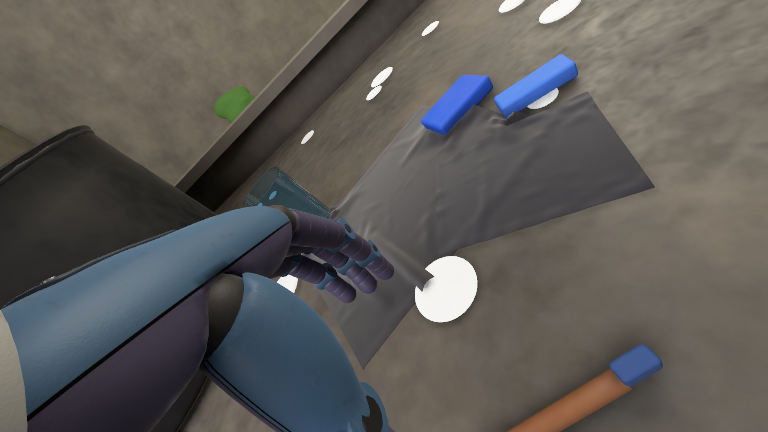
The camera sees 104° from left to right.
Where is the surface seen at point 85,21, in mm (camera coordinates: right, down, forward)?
(-1944, -1267, 1974)

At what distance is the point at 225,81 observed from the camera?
7.755ft

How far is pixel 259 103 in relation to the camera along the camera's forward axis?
52.27 inches

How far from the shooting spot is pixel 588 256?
349 mm

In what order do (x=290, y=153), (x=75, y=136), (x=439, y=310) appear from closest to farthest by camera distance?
(x=439, y=310), (x=75, y=136), (x=290, y=153)

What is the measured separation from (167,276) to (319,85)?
1.50 meters

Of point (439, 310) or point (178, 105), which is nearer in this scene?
point (439, 310)

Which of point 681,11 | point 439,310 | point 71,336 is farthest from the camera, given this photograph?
point 681,11

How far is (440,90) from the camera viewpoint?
0.79 meters

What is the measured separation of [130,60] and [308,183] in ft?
7.08

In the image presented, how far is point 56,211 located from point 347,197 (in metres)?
0.56

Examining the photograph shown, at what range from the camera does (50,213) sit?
22.11 inches

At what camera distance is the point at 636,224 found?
0.34 m

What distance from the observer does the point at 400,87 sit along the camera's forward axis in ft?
3.17

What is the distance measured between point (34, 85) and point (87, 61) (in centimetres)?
39.6

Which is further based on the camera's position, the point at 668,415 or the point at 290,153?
the point at 290,153

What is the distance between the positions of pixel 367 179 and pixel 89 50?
255.8 centimetres

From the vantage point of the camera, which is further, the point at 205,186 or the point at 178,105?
the point at 178,105

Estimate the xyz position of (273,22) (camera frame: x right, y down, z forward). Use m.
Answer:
(-0.817, -1.430, 2.240)

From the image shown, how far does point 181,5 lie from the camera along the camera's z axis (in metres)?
2.06

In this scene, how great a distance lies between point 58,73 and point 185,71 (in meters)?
0.78

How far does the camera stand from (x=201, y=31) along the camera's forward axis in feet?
7.08

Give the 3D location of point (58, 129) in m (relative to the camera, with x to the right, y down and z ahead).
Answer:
(-2.415, -0.642, 2.249)
